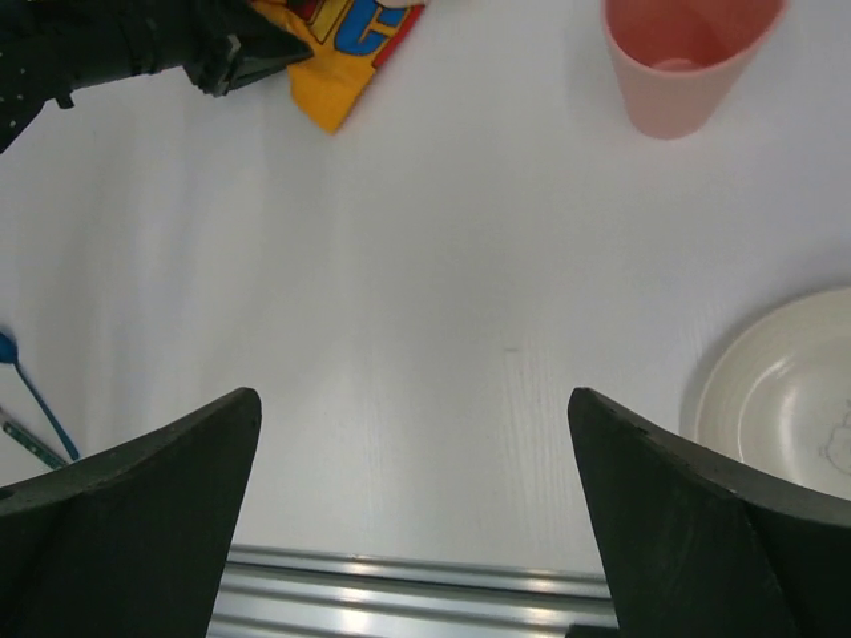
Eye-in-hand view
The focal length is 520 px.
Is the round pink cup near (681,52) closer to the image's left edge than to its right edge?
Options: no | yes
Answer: no
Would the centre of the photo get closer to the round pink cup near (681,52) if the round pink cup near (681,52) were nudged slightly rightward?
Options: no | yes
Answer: no
